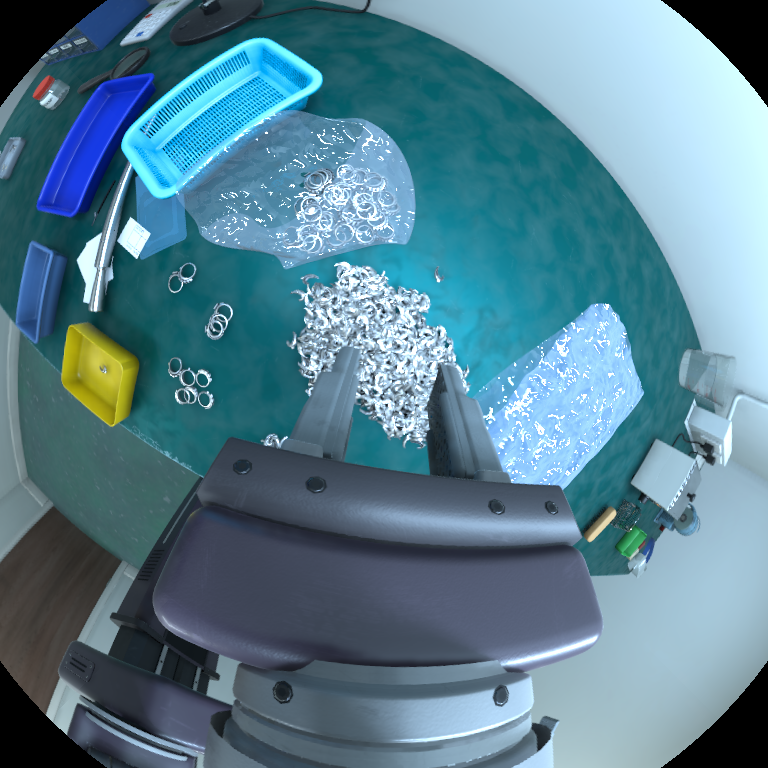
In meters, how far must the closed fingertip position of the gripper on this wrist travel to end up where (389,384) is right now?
0.159

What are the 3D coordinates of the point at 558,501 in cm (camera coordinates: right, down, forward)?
(4.9, 3.3, 6.5)

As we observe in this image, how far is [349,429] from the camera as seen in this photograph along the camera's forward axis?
126mm

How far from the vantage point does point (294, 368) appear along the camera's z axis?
1.007 feet

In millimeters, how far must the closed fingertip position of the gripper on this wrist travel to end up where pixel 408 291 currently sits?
172

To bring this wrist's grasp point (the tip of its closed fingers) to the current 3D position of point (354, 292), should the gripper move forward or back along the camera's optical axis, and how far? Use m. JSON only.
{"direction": "forward", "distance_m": 0.128}

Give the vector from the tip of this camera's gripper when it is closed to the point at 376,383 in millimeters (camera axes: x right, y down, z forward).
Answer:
(-14, 2, 151)

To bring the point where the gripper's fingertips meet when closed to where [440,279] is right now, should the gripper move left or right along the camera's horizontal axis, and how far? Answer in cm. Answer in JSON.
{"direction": "right", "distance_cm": 5.7}

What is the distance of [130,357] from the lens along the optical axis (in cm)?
25.4

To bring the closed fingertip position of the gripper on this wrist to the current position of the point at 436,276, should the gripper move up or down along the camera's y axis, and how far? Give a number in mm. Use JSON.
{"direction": "up", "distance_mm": 116}

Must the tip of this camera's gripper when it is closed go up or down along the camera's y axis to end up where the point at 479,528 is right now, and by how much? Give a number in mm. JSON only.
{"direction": "down", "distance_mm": 35}

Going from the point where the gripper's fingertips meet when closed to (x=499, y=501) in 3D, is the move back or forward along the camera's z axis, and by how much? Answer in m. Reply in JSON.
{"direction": "back", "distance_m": 0.090}

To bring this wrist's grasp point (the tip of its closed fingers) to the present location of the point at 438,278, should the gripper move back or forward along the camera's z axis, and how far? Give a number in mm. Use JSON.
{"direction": "forward", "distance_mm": 145}

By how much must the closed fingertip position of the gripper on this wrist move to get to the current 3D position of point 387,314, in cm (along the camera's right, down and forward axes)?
(-0.3, -7.0, 13.8)

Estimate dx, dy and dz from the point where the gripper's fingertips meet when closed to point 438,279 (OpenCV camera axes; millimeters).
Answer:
(54, -113, 146)

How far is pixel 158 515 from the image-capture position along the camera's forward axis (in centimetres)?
112.7

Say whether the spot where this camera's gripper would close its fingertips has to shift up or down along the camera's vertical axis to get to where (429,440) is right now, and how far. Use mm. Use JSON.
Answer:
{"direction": "down", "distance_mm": 29}
